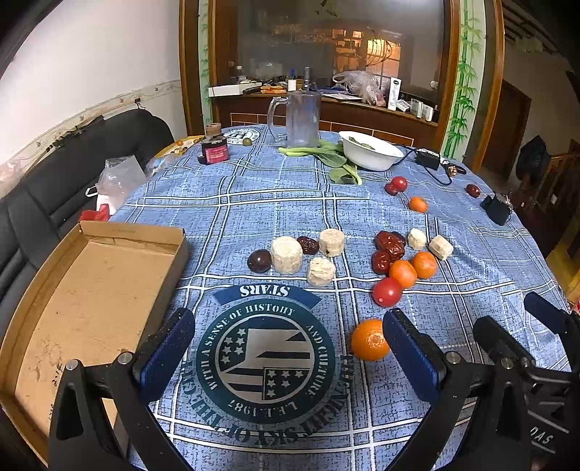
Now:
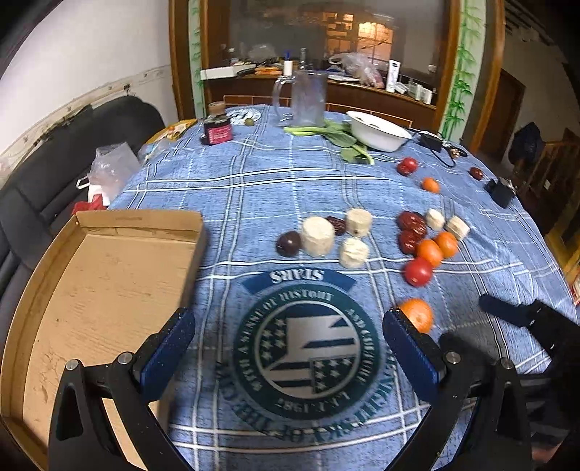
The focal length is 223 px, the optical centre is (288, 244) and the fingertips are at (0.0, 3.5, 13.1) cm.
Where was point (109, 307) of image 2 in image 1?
[102, 306]
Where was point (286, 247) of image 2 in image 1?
[256, 264]
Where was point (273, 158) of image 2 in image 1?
[260, 179]
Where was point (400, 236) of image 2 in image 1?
[374, 256]
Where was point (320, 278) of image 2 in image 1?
[285, 294]
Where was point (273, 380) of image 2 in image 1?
[228, 382]
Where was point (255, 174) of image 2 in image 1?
[240, 195]
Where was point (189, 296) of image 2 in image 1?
[167, 302]
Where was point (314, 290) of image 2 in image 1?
[278, 305]
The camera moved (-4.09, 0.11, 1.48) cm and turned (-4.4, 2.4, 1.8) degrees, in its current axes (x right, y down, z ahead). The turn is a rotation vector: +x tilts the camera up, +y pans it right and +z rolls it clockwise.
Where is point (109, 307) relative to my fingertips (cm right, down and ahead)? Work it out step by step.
Match in image 1: (102, 306)
Lens distortion: too large to triangulate
Depth: about 15.4 cm
Right of the camera: about -17.0 cm
Down from the camera: about 6.0 cm
Offset = (right, down, depth) - fingertips = (-17.0, 6.0, 15.4) - (0.0, 3.5, 13.1) = (-17.0, 2.5, 2.3) cm
Is that point where the fingertips would close? no
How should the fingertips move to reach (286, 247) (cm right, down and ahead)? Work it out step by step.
Match in image 1: (256, 264)
Lens distortion: small
With the camera's turn undone = (256, 264) rotated by (4.4, -2.4, -1.8) degrees = (247, 248)
Disparity in x = 247 - 286 = -39 px
Pixels from centre = 247 - 288 = -41 px
Depth = (focal length * move right - pixels from centre * move ahead) / disparity = (223 * (-4.09) - (-41) * 1.48) / (-39) = (-912.07 - (-60.68)) / (-39) = -851.39 / (-39) = 21.8 cm
Right of the camera = (x - centre x) * depth / focal length = (286 - 288) * 21.8 / 223 = -0.2 cm
Down from the camera = (y - centre y) * depth / focal length = (247 - 244) * 21.8 / 223 = 0.3 cm
Offset = (right, down, depth) - fingertips = (-0.2, 0.3, 21.8) - (0.0, 3.5, 13.1) = (-0.2, -3.2, 8.7) cm
Is that point where the fingertips would close? no
